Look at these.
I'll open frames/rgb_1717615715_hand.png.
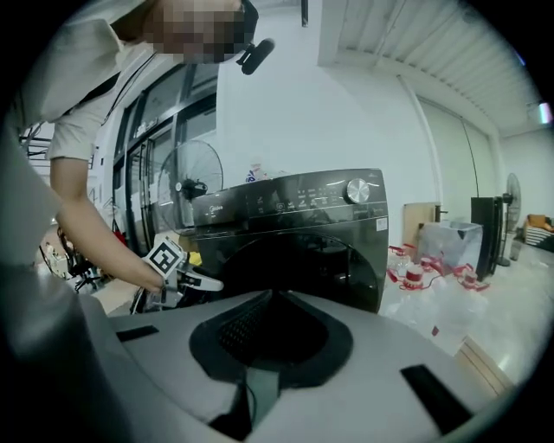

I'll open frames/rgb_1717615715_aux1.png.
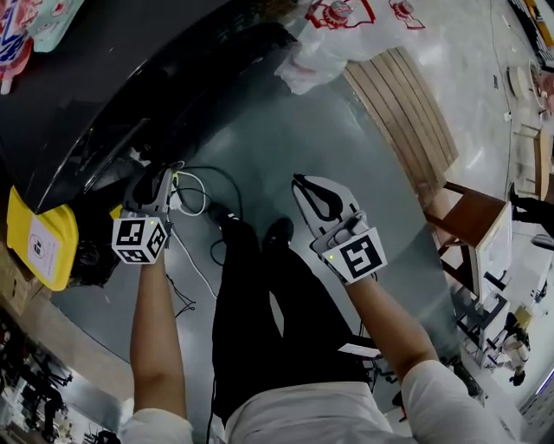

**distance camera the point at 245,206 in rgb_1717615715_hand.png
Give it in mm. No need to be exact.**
329

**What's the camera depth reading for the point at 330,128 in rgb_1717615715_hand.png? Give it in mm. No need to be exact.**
950

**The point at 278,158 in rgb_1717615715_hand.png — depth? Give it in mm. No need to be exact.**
1064

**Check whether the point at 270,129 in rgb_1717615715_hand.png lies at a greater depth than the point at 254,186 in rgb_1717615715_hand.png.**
yep

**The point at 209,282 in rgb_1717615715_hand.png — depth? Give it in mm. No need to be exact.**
281

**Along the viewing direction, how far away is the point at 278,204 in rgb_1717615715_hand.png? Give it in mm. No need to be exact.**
314

